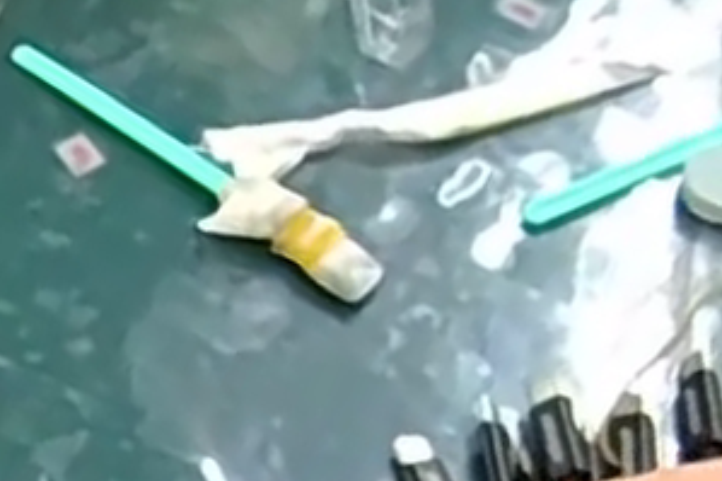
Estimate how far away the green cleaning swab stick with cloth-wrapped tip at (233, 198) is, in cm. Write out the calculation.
Edge pixels: (10, 59), (381, 269)
Physical span ≈ 10.9 cm
Apparent span = √((381 − 10)² + (269 − 59)²) = 426 px
Focal length ≈ 1560 px
Depth = focal length × physical span / apparent span = 1560 × 10.9 / 426 = 39.9 cm
